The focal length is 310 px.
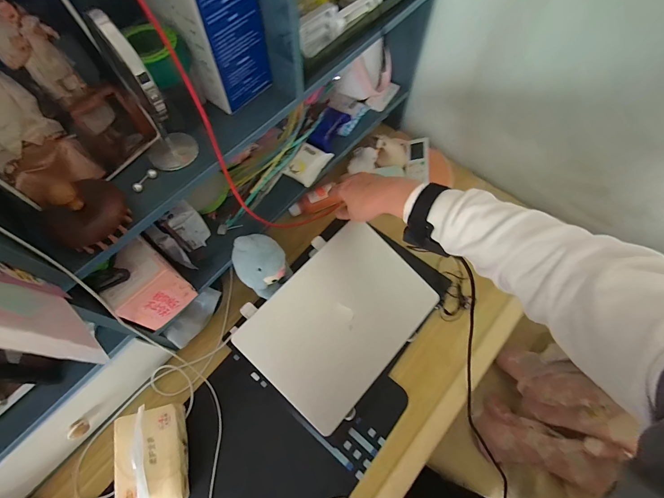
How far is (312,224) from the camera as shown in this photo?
69.8 centimetres

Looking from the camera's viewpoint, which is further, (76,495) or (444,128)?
(444,128)

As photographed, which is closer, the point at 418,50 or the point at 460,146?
the point at 418,50

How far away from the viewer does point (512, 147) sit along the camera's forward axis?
2.056 ft

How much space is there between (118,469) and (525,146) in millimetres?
865

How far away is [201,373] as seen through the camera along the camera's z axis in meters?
0.520

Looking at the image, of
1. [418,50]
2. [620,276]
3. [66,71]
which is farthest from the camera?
[418,50]

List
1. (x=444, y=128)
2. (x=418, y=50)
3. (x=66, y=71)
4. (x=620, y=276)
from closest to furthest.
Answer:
(x=620, y=276) < (x=66, y=71) < (x=418, y=50) < (x=444, y=128)

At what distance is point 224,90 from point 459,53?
44.0 cm

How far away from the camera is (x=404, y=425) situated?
514 millimetres

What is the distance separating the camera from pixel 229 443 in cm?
49.4

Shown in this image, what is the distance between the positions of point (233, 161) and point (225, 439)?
1.551 feet

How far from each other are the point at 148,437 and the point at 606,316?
55.5 centimetres

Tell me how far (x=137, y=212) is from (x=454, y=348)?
0.534 metres

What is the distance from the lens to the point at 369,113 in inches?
25.84

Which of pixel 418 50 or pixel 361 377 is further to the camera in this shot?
pixel 418 50

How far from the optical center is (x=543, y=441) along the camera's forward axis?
1.959 ft

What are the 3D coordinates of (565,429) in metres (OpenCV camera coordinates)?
(0.414, 0.323, 0.554)

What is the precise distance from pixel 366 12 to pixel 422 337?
52.0 centimetres

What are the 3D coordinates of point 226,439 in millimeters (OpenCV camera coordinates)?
(-175, 314, 496)

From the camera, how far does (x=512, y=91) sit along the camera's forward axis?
552 millimetres

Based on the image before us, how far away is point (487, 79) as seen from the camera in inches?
22.17

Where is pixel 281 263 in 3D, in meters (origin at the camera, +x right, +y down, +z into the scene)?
(-0.083, 0.025, 0.499)
